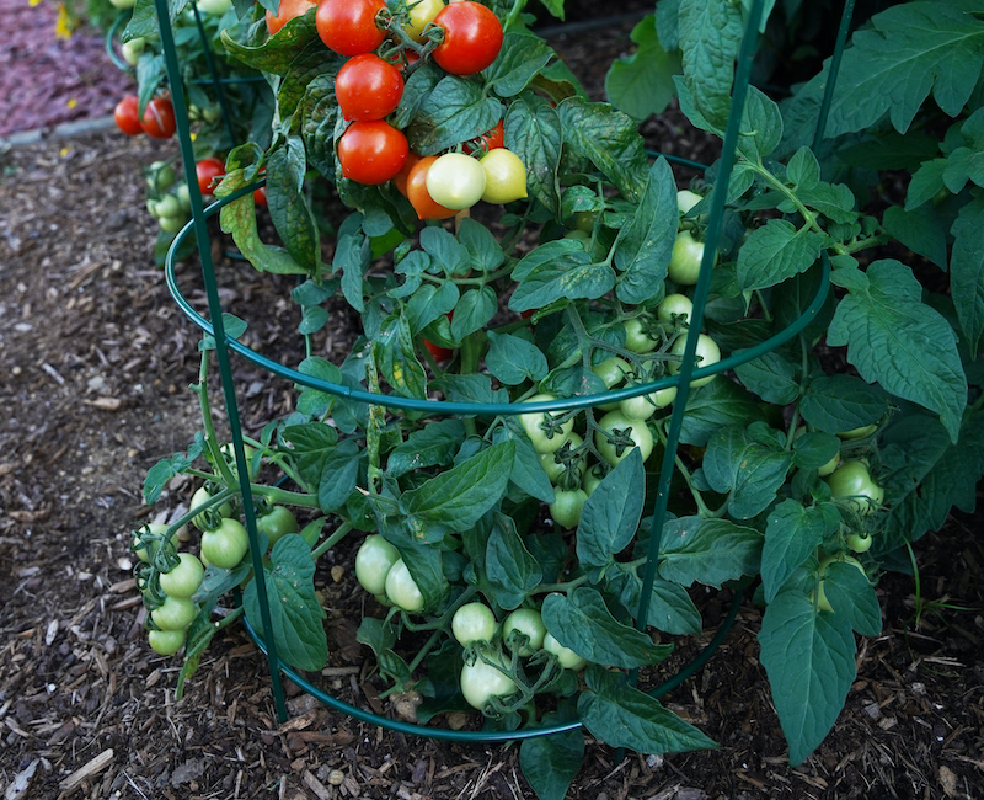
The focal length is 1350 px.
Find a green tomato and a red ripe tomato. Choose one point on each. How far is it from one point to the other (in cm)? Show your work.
Green tomato: pixel (374, 563), depth ~ 76.5 cm
Red ripe tomato: pixel (373, 153), depth ~ 69.9 cm
Offset across the image ~ 22.0 cm
Depth offset = 76.5 - 69.9 = 6.6 cm
Straight-line distance = sqrt(offset across the image**2 + depth offset**2) = sqrt(22.0**2 + 6.6**2) = 23.0 cm
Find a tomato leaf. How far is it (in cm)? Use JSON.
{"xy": [899, 340], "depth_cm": 70.6}
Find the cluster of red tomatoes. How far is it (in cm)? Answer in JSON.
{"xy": [150, 118], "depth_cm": 113.1}
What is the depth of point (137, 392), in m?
1.070
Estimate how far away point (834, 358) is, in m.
1.019
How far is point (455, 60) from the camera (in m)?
0.699
